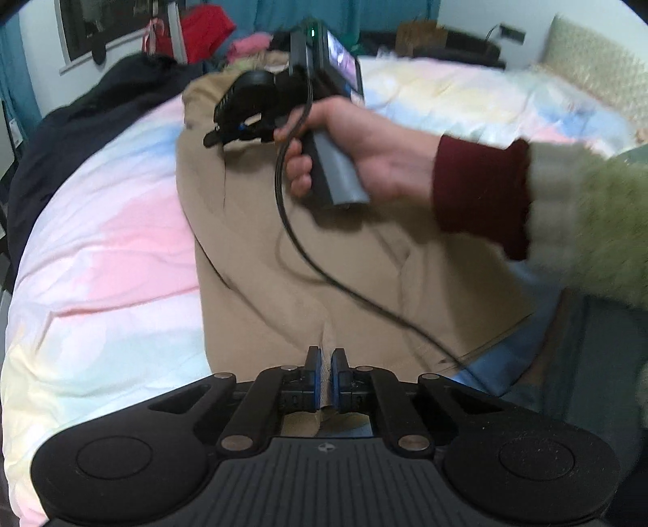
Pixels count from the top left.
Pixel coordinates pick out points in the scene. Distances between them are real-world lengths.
The distance from the spot at x=157, y=307 to the spot at x=102, y=362 is 0.065 m.
Between the spot at x=332, y=26 and the spot at x=82, y=367, the one lying at greater depth is the spot at x=332, y=26.
The photo places the spot at x=244, y=220 at a depth of 0.269 m.
Measured in 3D, the distance from the spot at x=98, y=292 to the spot at x=332, y=26 is 1.912 m.
In this image, the spot at x=157, y=307 is behind the spot at x=102, y=362 by roughly 0.037 m.
A straight line from the spot at x=244, y=220 to the spot at x=82, y=367 would be 0.192 m long.
Seen from the camera, the spot at x=98, y=292 lies at a depth of 0.218 m.
The camera sees the spot at x=338, y=119 at a depth of 0.220 m.
